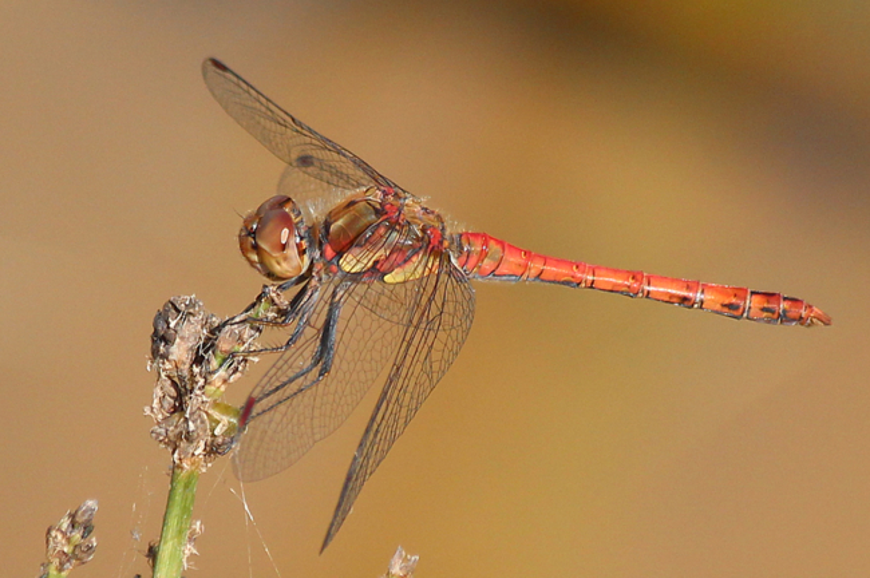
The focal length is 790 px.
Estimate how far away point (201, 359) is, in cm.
3.7
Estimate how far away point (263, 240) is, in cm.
4.9
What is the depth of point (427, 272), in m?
0.056
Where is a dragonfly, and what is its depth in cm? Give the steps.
Location: (384, 295)
Opposite edges: (245, 257), (829, 321)
Apparent size = √((829 − 245)² + (321 − 257)²) = 587 px
True size ≈ 4.0 cm
Depth = focal length × true size ÷ apparent size = 790 × 4.0 ÷ 587 = 5.4 cm
